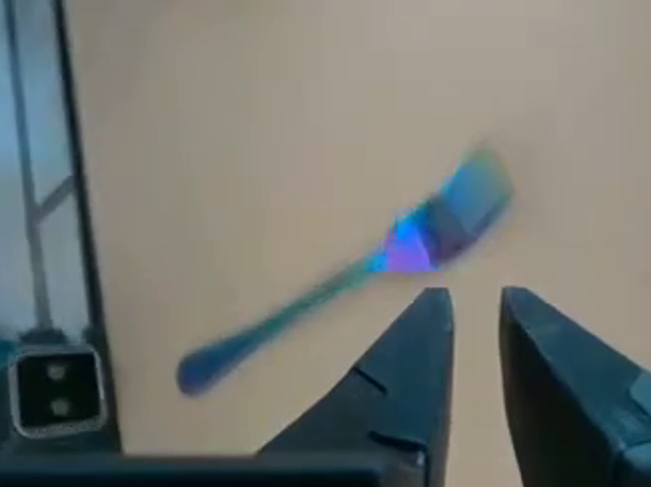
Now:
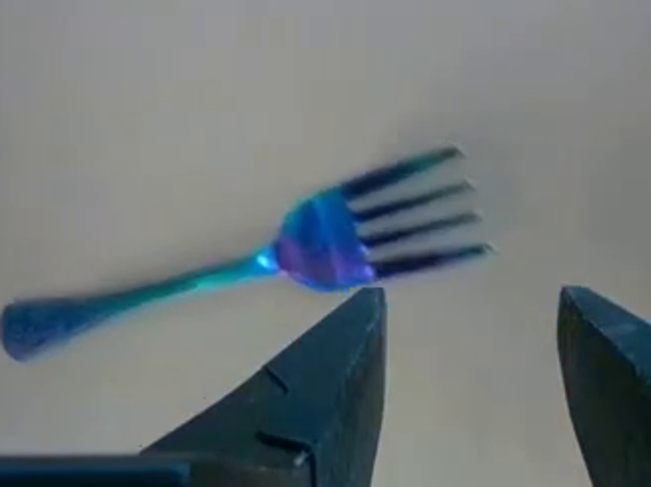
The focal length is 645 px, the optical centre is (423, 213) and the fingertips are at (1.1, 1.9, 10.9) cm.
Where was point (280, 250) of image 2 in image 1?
[389, 252]
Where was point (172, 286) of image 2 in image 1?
[315, 299]
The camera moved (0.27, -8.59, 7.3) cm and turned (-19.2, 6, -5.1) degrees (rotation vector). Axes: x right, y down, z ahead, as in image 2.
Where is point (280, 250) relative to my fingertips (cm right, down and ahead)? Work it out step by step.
Same point in image 1: (389, 252)
Lens distortion: small
Without the rotation = (389, 252) rotated by (19.2, -6, 5.1) degrees = (324, 24)
Disparity in y = 24 − 250 = -226 px
Pixels from centre = 24 − 213 = -189 px
Depth = (focal length × move down − pixels from centre × move ahead) ÷ disparity = (645 × (-8.59) − (-189) × 7.3) ÷ (-226) = (-5540.55 − (-1379.7)) ÷ (-226) = -4160.85 ÷ (-226) = 18.4 cm
Right of the camera = (x − centre x) × depth ÷ focal length = (280 − 423) × 18.4 ÷ 645 = -4.1 cm
Down from the camera = (y − centre y) × depth ÷ focal length = (250 − 213) × 18.4 ÷ 645 = 1.1 cm
Offset = (right, down, depth) − fingertips = (-4.1, 1.1, 18.4) − (1.1, 1.9, 10.9) = (-5.2, -0.8, 7.5) cm
Between the fingers? no
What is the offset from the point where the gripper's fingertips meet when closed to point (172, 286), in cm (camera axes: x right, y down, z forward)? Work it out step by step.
Same point in image 1: (315, 299)
Lens distortion: small
Without the rotation = (315, 299) rotated by (19.2, -6, 5.1) degrees = (244, 66)
Disparity in y = 66 − 286 = -220 px
Pixels from centre = 66 − 213 = -147 px
Depth = (focal length × move down − pixels from centre × move ahead) ÷ disparity = (645 × (-8.59) − (-147) × 7.3) ÷ (-220) = (-5540.55 − (-1073.1)) ÷ (-220) = -4467.45 ÷ (-220) = 20.3 cm
Right of the camera = (x − centre x) × depth ÷ focal length = (172 − 423) × 20.3 ÷ 645 = -7.9 cm
Down from the camera = (y − centre y) × depth ÷ focal length = (286 − 213) × 20.3 ÷ 645 = 2.3 cm
Offset = (right, down, depth) − fingertips = (-7.9, 2.3, 20.3) − (1.1, 1.9, 10.9) = (-9.0, 0.4, 9.4) cm
Between the fingers? no
